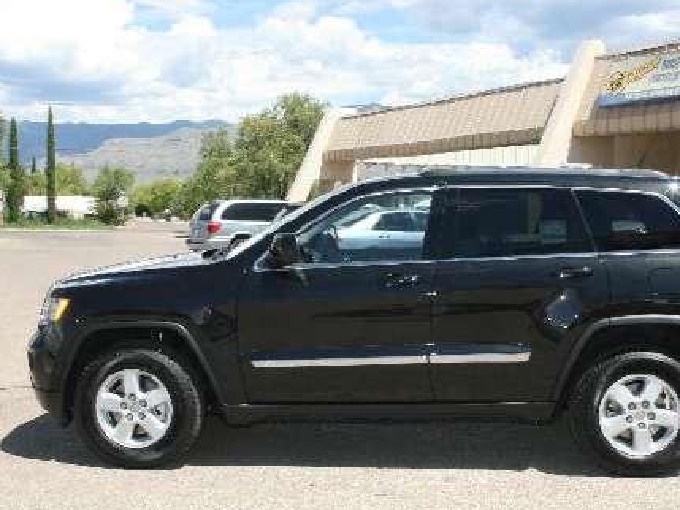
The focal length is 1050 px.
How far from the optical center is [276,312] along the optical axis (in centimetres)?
607

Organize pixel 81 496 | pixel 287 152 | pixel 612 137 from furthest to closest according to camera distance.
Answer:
1. pixel 287 152
2. pixel 612 137
3. pixel 81 496

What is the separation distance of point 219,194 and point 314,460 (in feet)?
210

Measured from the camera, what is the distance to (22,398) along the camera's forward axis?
842 centimetres

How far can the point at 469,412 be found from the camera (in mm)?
6083

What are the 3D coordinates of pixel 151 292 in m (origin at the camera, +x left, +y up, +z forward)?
(1.10, -0.22, 6.16)

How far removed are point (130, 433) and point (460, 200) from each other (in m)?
2.38

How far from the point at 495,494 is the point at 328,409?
109cm

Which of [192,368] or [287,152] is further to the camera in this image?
[287,152]

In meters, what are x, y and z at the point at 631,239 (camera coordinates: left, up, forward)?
(-1.71, 0.09, 6.15)

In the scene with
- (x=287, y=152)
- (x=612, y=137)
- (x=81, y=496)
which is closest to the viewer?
(x=81, y=496)

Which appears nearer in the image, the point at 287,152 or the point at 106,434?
the point at 106,434

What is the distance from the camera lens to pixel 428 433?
7.09 m

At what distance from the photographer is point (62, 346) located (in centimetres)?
626

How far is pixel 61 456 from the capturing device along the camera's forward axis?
650cm

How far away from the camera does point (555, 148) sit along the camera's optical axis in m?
30.8

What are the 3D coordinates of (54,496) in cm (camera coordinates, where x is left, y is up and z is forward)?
(152, -129, 563)

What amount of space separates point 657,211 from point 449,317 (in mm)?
1408

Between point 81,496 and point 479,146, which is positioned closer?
point 81,496

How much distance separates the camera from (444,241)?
614 centimetres

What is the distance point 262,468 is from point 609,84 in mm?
25958

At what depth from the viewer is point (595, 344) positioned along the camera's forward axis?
6063mm

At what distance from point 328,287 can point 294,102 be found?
59.9 metres
